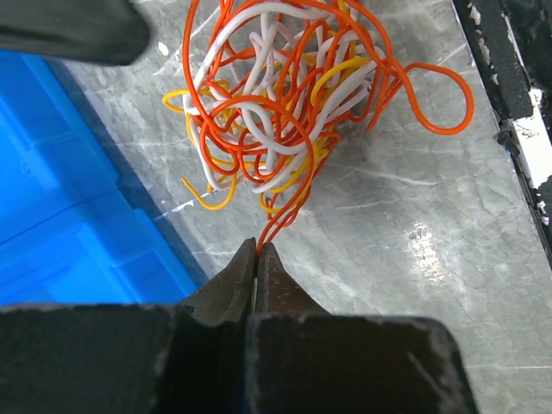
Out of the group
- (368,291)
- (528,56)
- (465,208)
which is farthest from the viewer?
(368,291)

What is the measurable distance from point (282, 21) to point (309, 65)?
26 mm

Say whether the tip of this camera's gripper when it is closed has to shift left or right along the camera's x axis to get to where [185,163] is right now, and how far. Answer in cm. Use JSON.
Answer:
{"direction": "left", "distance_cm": 5.1}

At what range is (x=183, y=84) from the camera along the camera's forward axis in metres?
0.193

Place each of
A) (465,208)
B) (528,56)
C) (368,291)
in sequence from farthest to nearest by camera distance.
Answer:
(368,291) > (465,208) > (528,56)

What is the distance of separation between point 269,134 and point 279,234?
8.2 cm

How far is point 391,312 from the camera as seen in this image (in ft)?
0.611

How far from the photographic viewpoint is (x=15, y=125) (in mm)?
188

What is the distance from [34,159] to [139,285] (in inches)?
3.62

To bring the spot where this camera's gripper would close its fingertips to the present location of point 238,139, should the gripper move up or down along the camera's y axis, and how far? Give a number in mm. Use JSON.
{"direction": "up", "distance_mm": 48}

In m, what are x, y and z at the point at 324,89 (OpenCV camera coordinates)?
(0.020, -0.048, 0.136)

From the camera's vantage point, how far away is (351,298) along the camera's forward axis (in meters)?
0.194

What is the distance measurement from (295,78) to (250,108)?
25 millimetres

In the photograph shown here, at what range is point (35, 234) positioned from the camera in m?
0.178

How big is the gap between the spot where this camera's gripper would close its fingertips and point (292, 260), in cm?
5.7

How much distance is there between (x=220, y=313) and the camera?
0.074 metres

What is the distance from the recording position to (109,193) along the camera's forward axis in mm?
208

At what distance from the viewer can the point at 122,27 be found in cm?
8.1

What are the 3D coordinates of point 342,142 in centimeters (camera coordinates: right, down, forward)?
(3.3, -3.2, 16.5)

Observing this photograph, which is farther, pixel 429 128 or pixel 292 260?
pixel 292 260

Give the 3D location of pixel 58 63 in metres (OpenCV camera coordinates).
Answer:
(-0.150, -0.101, 0.231)

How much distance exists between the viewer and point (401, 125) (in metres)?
0.150

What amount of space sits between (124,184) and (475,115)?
21.9 centimetres

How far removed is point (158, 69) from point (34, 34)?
0.430ft

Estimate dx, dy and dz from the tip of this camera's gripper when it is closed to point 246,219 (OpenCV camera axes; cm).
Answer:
(-1.2, -1.1, 5.8)

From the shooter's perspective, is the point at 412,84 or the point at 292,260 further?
the point at 292,260

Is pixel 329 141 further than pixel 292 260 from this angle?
No
